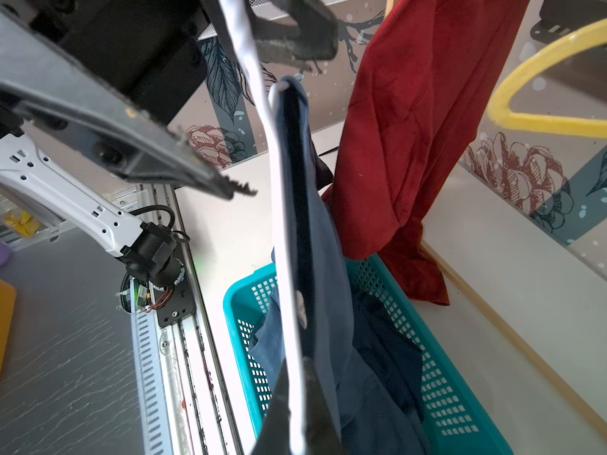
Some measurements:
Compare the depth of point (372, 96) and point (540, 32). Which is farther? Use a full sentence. Given point (372, 96) and point (540, 32), the farther one from the lens is point (540, 32).
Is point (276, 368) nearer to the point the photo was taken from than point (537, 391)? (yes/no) yes
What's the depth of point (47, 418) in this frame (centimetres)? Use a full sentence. The camera's distance to point (47, 418) comes out to 41.6 cm.
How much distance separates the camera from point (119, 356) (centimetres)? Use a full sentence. The camera sees point (119, 356) at a depth of 46.5 cm.
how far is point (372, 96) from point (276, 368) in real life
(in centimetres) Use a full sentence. The direct distance between point (276, 368) and point (372, 96) works out to 33.6 cm.
